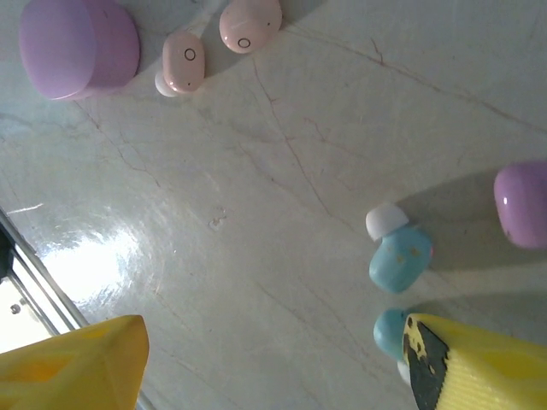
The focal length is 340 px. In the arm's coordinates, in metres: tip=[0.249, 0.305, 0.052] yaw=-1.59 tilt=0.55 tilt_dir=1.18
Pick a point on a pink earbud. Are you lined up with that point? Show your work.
Pink earbud: pixel (249, 21)
Going straight down, the gripper lands at: (328, 273)
Gap right in the picture ≈ -0.023 m
Gap up in the picture ≈ 0.087 m
Picture right, in the arm's axes = (cos(yaw), sin(yaw)) = (cos(-1.59), sin(-1.59)) = (-0.019, -1.000)
Picture up, in the arm's axes = (-sin(yaw), cos(yaw)) = (1.000, -0.019)
Move = gap right · picture right + gap up · picture up = -0.023 · (-0.019, -1.000) + 0.087 · (1.000, -0.019) = (0.087, 0.021) m
Goal = tip + move = (0.249, 0.305) + (0.087, 0.021) = (0.336, 0.326) m
Length of the move = √(0.087² + 0.021²) = 0.089 m
Lined up (within 0.02 m)? 0.089 ≥ 0.02, so no
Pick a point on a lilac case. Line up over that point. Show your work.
Lilac case: pixel (79, 44)
Going straight down, the gripper lands at: (328, 273)
Gap right in the picture ≈ -0.096 m
Gap up in the picture ≈ 0.086 m
Picture right, in the arm's axes = (cos(yaw), sin(yaw)) = (cos(-1.59), sin(-1.59)) = (-0.019, -1.000)
Picture up, in the arm's axes = (-sin(yaw), cos(yaw)) = (1.000, -0.019)
Move = gap right · picture right + gap up · picture up = -0.096 · (-0.019, -1.000) + 0.086 · (1.000, -0.019) = (0.088, 0.094) m
Goal = tip + move = (0.249, 0.305) + (0.088, 0.094) = (0.337, 0.399) m
Length of the move = √(0.088² + 0.094²) = 0.129 m
Lined up already (within 0.02 m)? 0.129 ≥ 0.02, so no
